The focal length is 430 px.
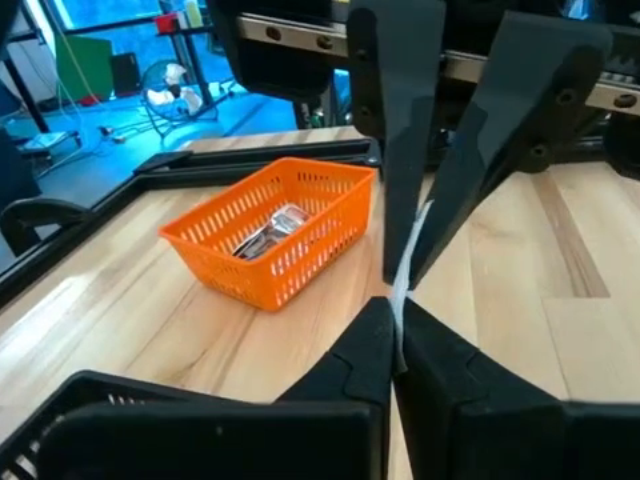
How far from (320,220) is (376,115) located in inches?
7.39

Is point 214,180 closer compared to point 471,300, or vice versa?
point 471,300

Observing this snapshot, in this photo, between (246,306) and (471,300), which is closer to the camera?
(471,300)

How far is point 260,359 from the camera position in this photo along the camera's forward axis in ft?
0.965

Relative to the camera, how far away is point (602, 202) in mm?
374

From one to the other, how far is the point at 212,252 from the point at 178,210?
24.7 cm

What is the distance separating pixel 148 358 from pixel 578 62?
311mm

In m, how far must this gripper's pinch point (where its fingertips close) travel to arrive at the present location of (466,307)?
0.209

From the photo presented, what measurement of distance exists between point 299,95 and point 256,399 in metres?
0.188

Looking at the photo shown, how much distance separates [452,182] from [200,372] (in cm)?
23.3

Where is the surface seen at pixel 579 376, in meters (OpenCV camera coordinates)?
(0.147, 0.077, 0.231)

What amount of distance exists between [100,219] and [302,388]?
53.4cm

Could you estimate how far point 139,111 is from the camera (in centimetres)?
426.4

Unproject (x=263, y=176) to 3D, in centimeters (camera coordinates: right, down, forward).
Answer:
(-5.5, -6.2, 43.0)

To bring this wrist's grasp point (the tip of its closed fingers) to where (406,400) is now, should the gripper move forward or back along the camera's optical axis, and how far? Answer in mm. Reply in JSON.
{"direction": "back", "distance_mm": 23}

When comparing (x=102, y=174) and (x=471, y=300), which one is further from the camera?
(x=102, y=174)

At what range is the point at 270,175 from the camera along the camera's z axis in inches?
17.18

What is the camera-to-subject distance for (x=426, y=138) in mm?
124

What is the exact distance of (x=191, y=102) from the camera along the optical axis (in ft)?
12.850

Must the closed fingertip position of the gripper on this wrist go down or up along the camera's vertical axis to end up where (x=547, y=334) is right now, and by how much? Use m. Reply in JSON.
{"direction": "down", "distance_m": 0.039}

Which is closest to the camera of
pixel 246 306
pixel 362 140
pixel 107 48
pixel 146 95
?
pixel 246 306

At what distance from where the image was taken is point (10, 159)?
10.512 feet

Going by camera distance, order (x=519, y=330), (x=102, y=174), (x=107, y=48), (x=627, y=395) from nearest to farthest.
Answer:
(x=627, y=395) < (x=519, y=330) < (x=102, y=174) < (x=107, y=48)

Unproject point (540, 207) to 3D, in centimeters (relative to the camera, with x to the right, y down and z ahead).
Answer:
(20.5, -3.0, 38.6)

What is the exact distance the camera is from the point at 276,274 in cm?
31.4

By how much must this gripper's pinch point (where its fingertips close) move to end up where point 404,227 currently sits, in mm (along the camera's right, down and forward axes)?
(7, -24, 17)

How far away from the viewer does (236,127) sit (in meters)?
3.575
